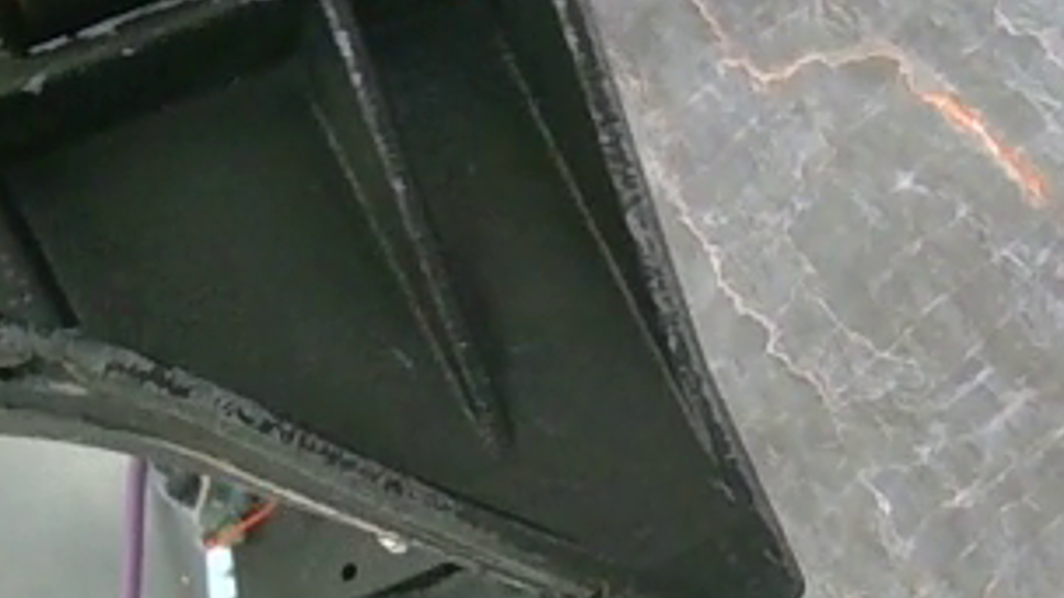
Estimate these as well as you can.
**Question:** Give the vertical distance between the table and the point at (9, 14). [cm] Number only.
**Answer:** 31.0

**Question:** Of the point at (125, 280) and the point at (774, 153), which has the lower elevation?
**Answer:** point at (774, 153)

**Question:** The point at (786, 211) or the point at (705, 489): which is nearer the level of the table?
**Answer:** point at (786, 211)

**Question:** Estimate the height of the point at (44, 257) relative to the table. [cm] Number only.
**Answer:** 29.5

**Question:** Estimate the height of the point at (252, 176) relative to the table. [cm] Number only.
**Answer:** 28.4

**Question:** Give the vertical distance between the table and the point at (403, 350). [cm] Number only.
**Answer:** 26.8

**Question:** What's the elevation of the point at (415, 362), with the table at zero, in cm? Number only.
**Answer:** 26.7

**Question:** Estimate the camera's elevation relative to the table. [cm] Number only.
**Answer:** 38.0

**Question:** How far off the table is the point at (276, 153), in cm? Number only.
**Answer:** 28.3

